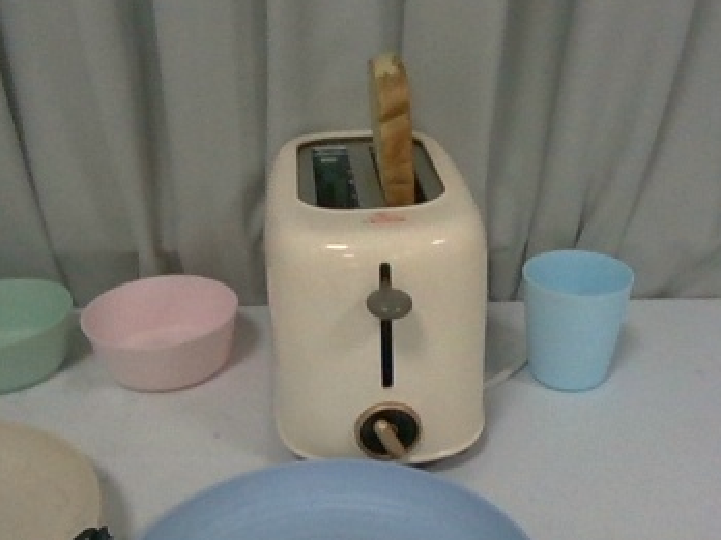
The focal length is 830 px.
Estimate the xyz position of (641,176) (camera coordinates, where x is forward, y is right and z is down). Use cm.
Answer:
(64.9, 21.7, -7.1)

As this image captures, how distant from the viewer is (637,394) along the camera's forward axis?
59.5cm

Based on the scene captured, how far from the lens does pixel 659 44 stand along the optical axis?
1.957ft

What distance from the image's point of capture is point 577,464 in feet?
1.713

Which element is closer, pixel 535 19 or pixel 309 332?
pixel 309 332

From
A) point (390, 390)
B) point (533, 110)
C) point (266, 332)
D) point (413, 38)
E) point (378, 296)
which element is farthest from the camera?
point (266, 332)

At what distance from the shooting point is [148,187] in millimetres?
654

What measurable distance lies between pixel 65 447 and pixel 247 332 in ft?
0.697

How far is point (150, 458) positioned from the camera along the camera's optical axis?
1.760ft

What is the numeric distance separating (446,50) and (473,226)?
17.7cm

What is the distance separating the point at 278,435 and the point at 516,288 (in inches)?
10.26

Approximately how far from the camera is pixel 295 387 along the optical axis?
49.2 cm

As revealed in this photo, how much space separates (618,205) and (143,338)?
0.394 metres

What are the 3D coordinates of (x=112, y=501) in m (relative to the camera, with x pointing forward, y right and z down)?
(0.497, -0.154, 0.144)

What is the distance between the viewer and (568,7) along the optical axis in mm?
601

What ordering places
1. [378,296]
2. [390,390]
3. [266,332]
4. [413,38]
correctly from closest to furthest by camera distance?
[378,296] < [390,390] < [413,38] < [266,332]

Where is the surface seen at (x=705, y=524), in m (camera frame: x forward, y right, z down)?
(0.470, 0.201, 0.148)

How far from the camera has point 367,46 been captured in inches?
23.82

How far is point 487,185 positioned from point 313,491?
29.2cm

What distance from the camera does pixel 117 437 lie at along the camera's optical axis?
557 millimetres

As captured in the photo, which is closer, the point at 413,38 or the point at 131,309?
the point at 413,38

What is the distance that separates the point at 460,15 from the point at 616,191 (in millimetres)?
187
